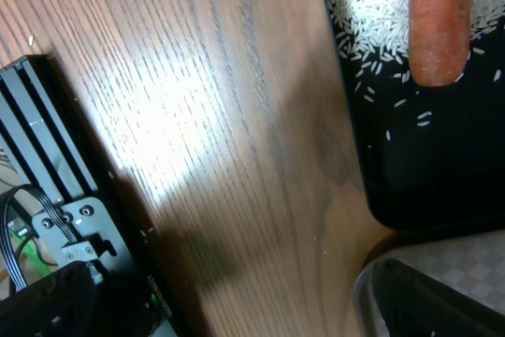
Does the orange carrot have to be shifted right or left in the frame to come in line with the gripper? -> Left
Would the black tray at (445,174) need to be moved right to sit directly in line with the unmoving gripper? Write 1 for yes and 0 for no. -> 0
If you start at the black tray at (445,174) and move toward the orange carrot in the picture, do you go down or up? -> Up
